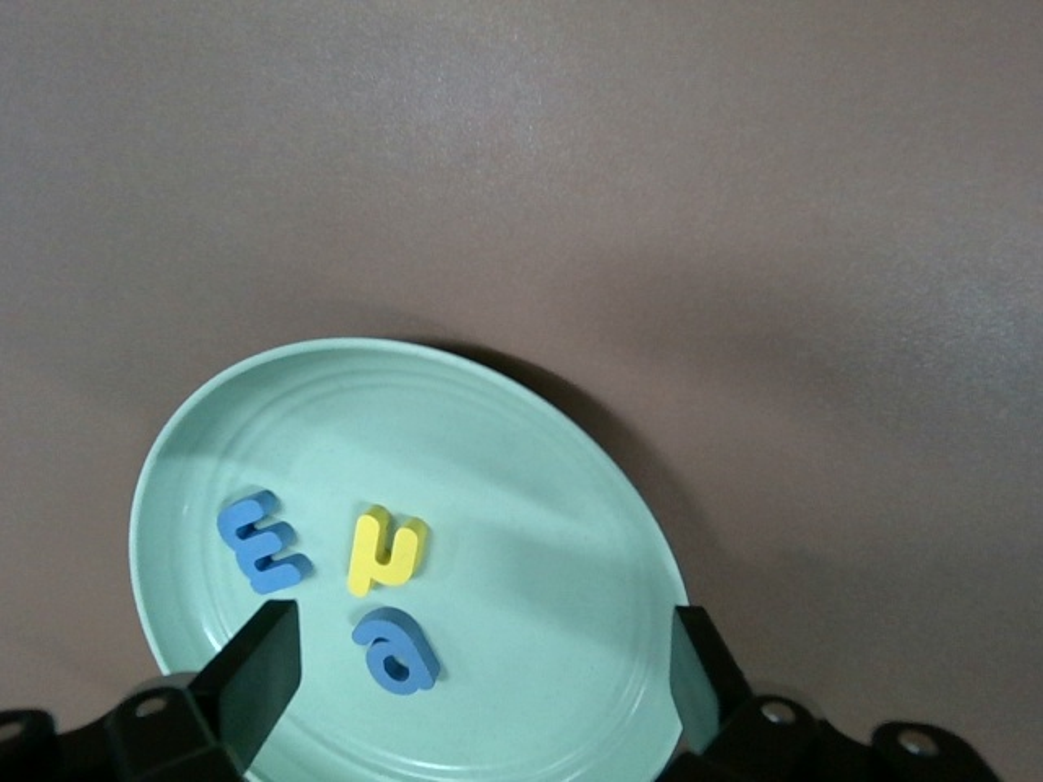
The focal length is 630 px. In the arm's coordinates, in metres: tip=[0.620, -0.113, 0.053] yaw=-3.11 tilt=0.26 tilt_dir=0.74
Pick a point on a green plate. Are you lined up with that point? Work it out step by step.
Green plate: pixel (540, 442)
Going straight down, the gripper lands at: (527, 542)
Error right in the image ≈ 0.005 m
Error up in the image ≈ 0.037 m
Image right, in the arm's axes = (cos(yaw), sin(yaw)) = (cos(-3.11), sin(-3.11)) = (-1.000, -0.032)
Image up, in the arm's axes = (-sin(yaw), cos(yaw)) = (0.032, -1.000)
Move = error right × image right + error up × image up = 0.005 × (-1.000, -0.032) + 0.037 × (0.032, -1.000) = (-0.004, -0.037) m
Goal = tip + move = (0.620, -0.113) + (-0.004, -0.037) = (0.616, -0.150) m
Distance to move = √((-0.004)² + (-0.037)²) = 0.037 m
Lined up (within 0.02 m)? 0.037 ≥ 0.02, so no
